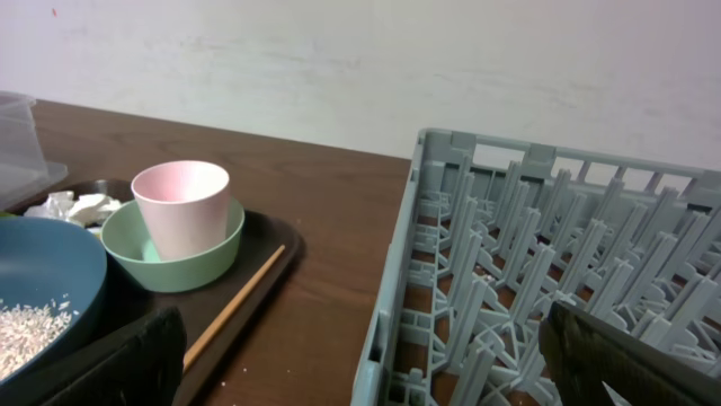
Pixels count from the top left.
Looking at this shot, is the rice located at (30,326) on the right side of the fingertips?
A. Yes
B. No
B.

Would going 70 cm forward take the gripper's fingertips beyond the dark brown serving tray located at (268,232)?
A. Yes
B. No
A.

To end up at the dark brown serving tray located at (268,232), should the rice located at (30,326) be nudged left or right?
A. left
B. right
B.

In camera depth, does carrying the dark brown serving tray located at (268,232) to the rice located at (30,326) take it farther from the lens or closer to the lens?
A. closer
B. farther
A.

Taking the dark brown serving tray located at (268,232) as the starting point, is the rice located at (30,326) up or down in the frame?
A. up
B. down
B.

